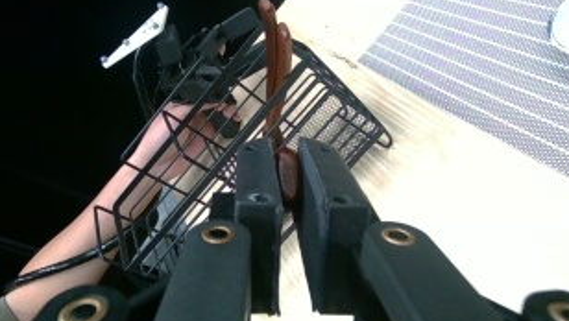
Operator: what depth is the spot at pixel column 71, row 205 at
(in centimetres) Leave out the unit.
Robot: 131.3
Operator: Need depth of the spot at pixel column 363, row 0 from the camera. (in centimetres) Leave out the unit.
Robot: 45.1
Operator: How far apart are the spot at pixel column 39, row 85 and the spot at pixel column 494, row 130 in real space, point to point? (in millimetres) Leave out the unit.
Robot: 1140
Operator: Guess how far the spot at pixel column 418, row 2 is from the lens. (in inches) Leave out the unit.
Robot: 15.6
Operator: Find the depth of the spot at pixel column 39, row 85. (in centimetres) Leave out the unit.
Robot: 105.2
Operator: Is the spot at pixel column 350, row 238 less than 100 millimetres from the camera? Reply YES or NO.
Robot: YES.
